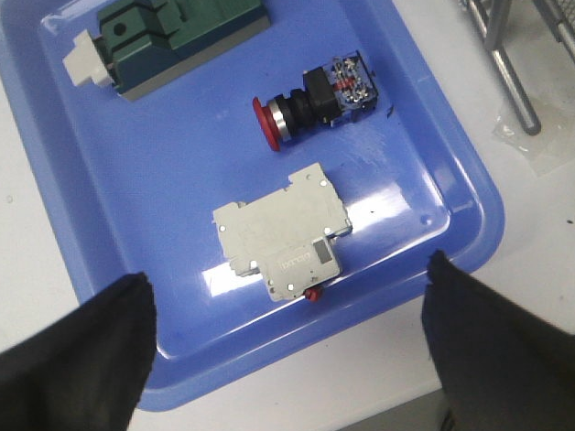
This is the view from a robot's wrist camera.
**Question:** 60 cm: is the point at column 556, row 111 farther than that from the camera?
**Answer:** No.

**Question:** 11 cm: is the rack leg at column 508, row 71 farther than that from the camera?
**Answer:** Yes.

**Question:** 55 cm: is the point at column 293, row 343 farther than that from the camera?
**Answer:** No.

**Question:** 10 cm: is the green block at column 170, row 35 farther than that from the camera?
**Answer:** Yes.

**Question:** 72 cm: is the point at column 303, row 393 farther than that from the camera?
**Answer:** No.

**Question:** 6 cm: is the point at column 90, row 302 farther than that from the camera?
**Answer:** Yes.

